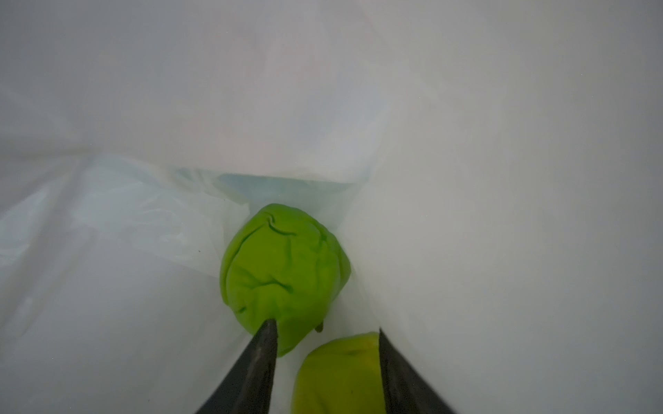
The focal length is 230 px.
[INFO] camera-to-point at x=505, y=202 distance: 22.6 cm
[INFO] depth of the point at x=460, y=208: 21.5 cm
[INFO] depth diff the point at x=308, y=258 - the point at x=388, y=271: -6.2 cm
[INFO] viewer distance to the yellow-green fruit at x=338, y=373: 12.0 cm
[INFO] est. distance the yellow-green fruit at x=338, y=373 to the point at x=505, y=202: 21.2 cm
